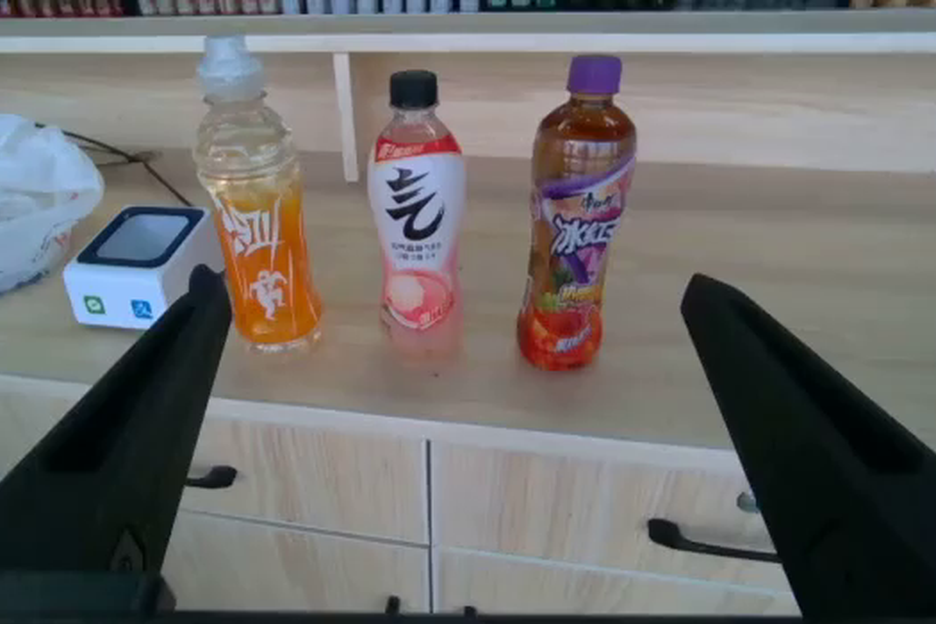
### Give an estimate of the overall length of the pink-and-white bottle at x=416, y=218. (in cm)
17.4

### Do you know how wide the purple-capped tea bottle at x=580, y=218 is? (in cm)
5.1

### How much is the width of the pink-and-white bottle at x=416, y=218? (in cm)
5.7

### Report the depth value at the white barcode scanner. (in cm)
46.4

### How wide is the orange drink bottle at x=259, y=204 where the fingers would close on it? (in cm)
5.7

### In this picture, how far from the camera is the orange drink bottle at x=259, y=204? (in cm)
37.2

